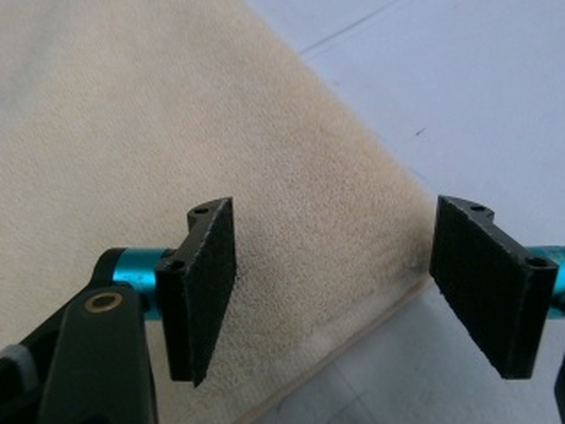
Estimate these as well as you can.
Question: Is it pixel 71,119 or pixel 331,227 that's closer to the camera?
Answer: pixel 331,227

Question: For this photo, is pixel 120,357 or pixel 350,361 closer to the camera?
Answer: pixel 120,357

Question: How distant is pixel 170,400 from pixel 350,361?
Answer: roughly 1.8 inches

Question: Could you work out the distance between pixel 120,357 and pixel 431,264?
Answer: roughly 2.9 inches

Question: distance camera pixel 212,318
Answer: roughly 3.1 inches

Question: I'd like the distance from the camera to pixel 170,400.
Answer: roughly 3.7 inches

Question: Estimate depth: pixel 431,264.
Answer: roughly 3.7 inches

